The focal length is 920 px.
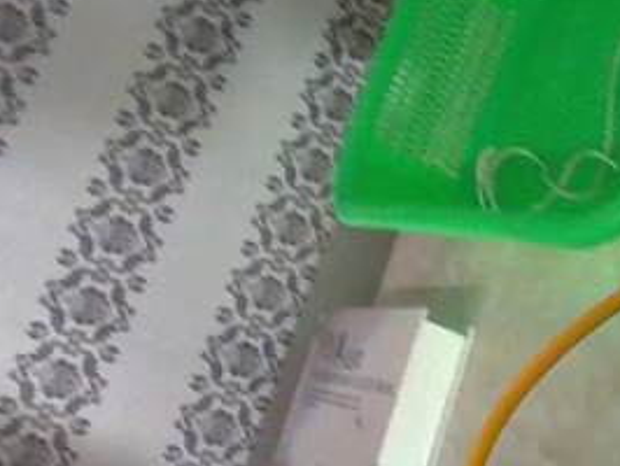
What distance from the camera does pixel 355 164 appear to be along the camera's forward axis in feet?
2.143

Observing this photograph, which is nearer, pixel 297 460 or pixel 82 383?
pixel 297 460

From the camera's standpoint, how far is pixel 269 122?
2.639 ft

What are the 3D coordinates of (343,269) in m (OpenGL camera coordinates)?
(0.032, -0.032, -0.820)

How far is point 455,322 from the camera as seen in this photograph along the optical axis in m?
0.626

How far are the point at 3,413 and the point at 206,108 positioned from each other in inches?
11.23

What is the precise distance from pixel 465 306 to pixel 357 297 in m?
0.209

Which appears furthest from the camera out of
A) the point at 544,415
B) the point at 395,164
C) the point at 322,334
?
the point at 322,334

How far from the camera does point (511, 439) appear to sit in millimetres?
516

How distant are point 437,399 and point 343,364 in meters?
0.102

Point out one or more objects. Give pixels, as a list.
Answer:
- yellow cable (495,420)

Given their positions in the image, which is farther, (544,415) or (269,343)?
(269,343)

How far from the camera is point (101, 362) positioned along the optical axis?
2.454 feet

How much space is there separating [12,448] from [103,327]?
11.0 cm

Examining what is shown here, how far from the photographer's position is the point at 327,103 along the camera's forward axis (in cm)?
82.5

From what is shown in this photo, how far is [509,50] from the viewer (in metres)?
0.679

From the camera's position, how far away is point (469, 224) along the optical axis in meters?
0.452

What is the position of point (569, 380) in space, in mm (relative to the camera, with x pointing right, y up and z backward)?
(143, -81, -489)
